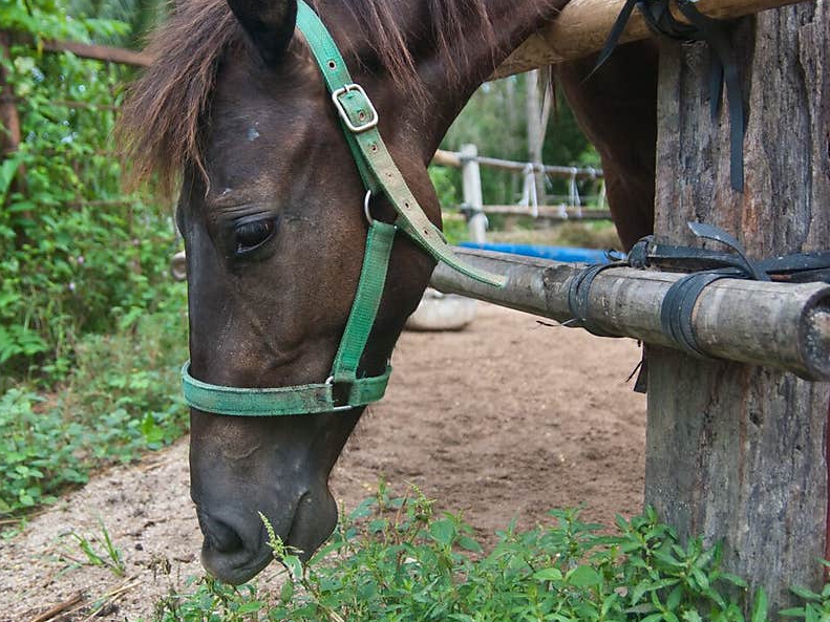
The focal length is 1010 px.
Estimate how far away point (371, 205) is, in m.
1.002
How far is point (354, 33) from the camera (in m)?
1.000
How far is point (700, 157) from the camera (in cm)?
92.5
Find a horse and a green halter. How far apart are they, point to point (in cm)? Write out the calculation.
Horse: pixel (406, 81), depth: about 101.7 cm
Green halter: pixel (373, 261), depth: about 99.6 cm
Difference across the image: about 18.5 cm
Depth difference = 101.7 - 99.6 = 2.1 cm
Straight-line distance = sqrt(difference across the image^2 + depth difference^2) = sqrt(18.5^2 + 2.1^2) = 18.6 cm
